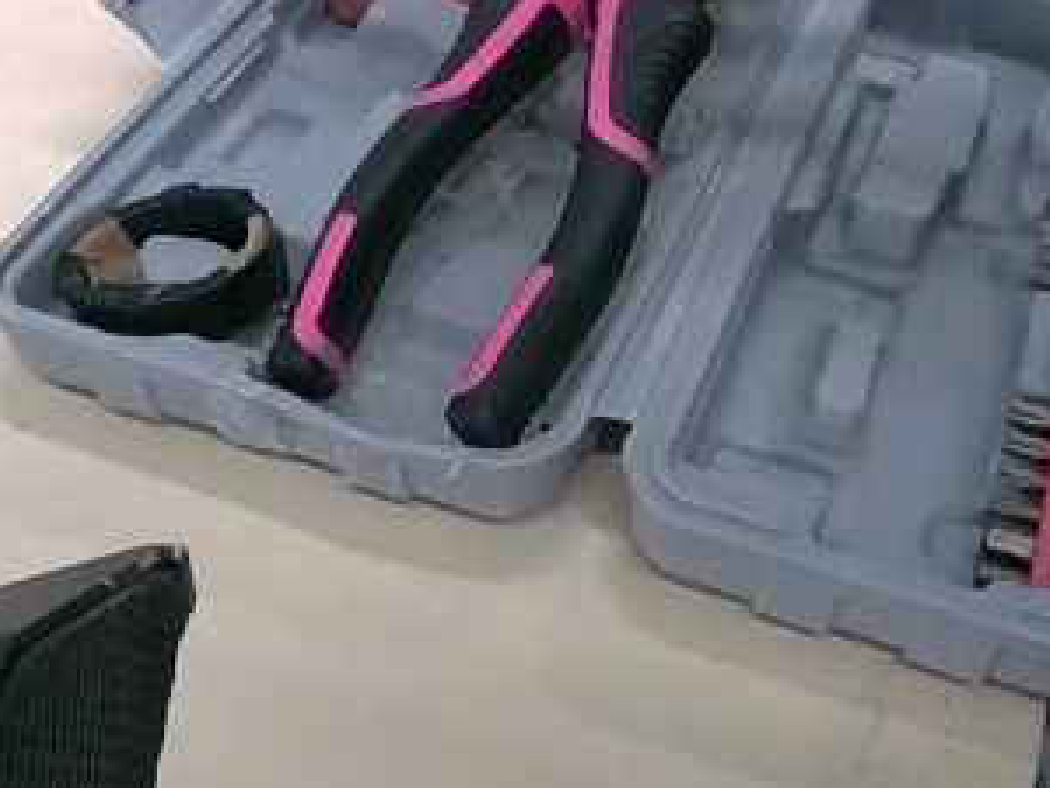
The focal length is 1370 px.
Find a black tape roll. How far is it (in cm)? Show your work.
Pixel: (106, 288)
Endpoints: (57, 260), (285, 260)
Span in pixels = 285 - 57 = 228 px
Actual span ≈ 4.6 cm
Depth = focal length × actual span / span in pixels = 1370 × 4.6 / 228 = 27.6 cm
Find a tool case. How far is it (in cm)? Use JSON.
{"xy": [813, 351], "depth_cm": 25.9}
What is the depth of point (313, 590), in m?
0.23
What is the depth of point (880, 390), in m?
0.26
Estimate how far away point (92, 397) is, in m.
0.26
